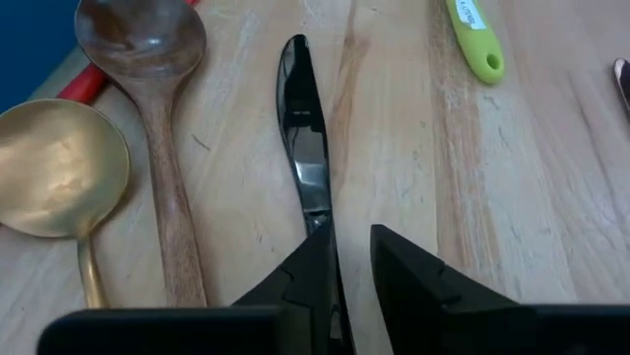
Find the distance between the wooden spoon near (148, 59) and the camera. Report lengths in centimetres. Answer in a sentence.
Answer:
The camera is separated from the wooden spoon near (148, 59) by 12.8 centimetres.
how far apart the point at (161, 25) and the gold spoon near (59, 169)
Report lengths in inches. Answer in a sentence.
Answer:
Taking depth into account, the point at (161, 25) and the gold spoon near (59, 169) are 2.8 inches apart.
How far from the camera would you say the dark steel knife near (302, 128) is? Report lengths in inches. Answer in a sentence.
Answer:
Seen from the camera, the dark steel knife near (302, 128) lies at a depth of 5.0 inches.
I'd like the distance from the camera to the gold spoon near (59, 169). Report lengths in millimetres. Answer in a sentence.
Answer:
The gold spoon near (59, 169) appears at a camera distance of 103 millimetres.
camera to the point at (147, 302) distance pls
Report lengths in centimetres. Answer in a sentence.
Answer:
The range from the camera to the point at (147, 302) is 9.4 centimetres.
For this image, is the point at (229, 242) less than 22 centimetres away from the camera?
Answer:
yes
